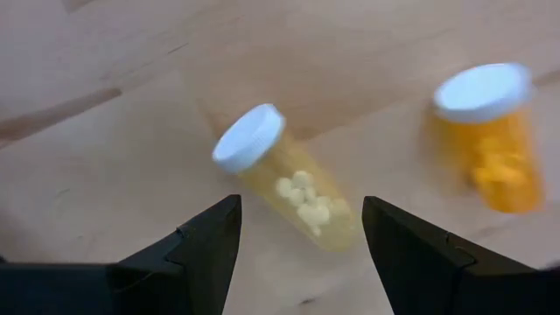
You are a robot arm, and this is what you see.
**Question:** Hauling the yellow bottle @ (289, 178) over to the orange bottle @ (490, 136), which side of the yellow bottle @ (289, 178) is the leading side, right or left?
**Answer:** right

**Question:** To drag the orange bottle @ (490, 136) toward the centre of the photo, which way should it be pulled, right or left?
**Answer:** left

